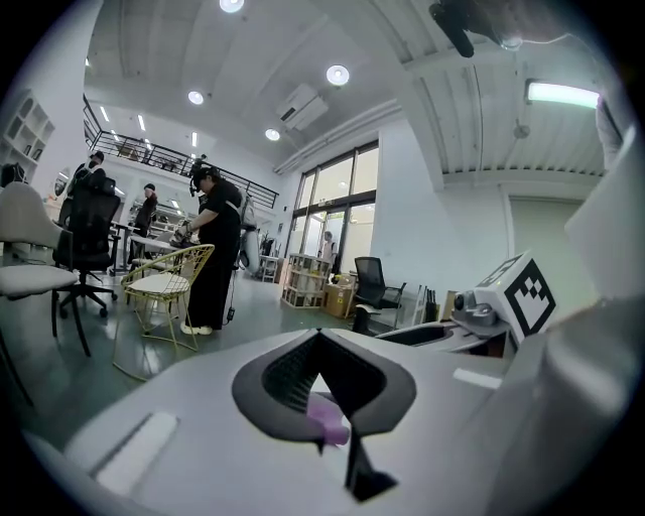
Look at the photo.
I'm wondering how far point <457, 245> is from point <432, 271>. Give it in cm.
54.7 centimeters
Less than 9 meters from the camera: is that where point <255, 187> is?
Yes
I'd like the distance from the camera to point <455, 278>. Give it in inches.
68.9 inches
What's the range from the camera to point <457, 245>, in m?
1.796 meters
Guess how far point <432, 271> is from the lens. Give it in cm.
200.3 centimeters
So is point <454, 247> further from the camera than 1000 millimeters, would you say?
Yes
